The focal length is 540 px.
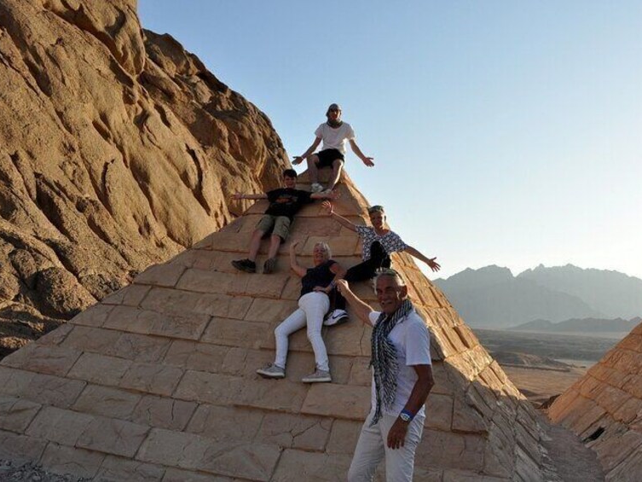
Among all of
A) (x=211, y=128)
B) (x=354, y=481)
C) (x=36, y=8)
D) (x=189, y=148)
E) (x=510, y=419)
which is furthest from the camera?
(x=211, y=128)

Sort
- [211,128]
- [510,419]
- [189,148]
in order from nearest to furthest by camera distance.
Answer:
[510,419], [189,148], [211,128]

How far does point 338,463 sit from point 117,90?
15.2 metres

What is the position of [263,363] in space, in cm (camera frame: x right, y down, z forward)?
(-57, 122, 535)

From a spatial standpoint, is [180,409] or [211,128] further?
[211,128]

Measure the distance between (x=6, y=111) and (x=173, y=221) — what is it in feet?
18.9

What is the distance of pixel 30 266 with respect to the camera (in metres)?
10.0

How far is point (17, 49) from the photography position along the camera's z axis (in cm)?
1379

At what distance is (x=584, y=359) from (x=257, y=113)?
3838cm

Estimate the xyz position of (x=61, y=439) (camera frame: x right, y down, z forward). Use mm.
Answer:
(-2416, 1853, 5069)

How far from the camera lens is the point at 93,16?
17.4 m

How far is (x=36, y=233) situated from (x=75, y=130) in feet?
14.1

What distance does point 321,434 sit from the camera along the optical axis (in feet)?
15.3

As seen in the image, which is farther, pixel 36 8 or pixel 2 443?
pixel 36 8

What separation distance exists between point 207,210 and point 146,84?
239 inches

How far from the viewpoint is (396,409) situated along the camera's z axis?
3307 millimetres

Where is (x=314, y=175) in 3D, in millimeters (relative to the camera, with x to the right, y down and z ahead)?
(-92, -899, 7385)

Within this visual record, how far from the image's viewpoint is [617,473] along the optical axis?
629cm

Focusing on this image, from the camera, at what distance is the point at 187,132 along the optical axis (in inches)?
802

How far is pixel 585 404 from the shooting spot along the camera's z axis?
32.5 feet

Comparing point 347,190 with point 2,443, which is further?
point 347,190

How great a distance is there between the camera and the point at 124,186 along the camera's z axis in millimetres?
15228

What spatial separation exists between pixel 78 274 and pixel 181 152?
8.33m
